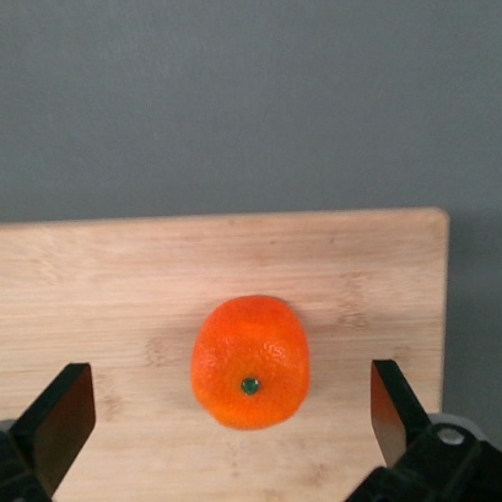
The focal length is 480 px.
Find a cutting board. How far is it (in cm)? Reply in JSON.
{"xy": [12, 302], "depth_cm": 29.0}
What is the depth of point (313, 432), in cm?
31.0
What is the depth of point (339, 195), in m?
0.29
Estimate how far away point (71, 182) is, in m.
0.29
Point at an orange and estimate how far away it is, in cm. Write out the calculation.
Position in the image: (251, 354)
Endpoints: (249, 296), (249, 428)
Apparent span = 428 - 296 = 132 px
True span ≈ 7.1 cm
Depth = focal length * true span / apparent span = 480 * 7.1 / 132 = 25.8 cm
